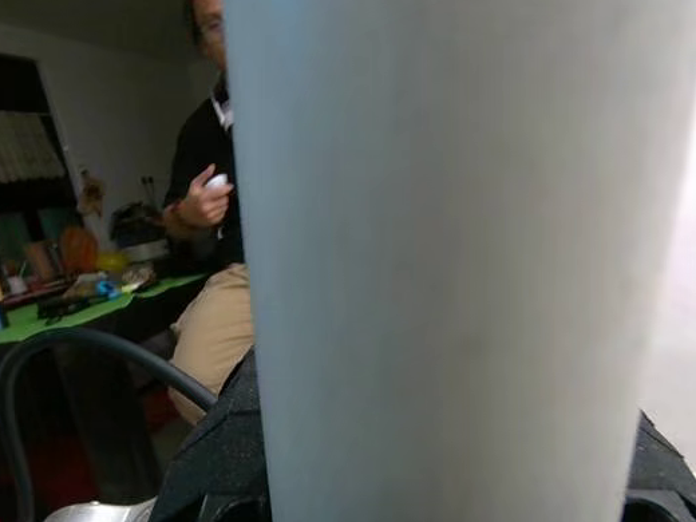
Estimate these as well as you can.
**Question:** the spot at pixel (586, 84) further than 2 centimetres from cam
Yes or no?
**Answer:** Yes

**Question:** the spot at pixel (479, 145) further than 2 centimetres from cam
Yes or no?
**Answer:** Yes

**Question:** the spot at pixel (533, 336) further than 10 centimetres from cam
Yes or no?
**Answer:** No

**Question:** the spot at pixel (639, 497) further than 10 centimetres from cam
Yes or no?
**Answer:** No

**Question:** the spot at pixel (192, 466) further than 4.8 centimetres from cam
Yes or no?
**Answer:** Yes

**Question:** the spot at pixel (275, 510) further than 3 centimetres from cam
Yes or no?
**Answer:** Yes

